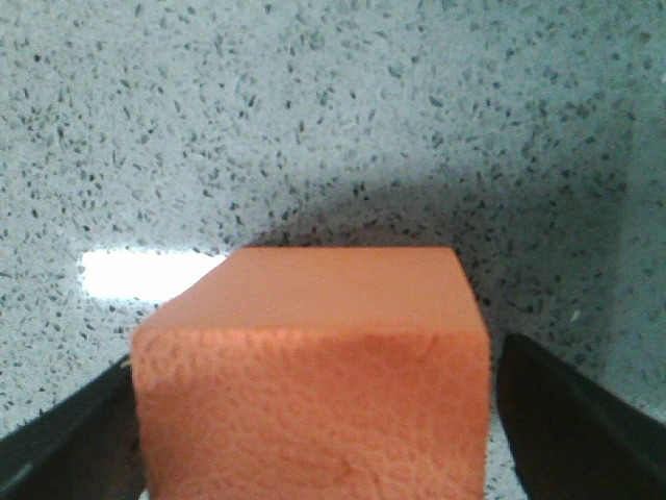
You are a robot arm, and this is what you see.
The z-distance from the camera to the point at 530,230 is 13.7 cm.
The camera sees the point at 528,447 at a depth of 10.2 cm.
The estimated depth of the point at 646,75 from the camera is 12.6 cm.
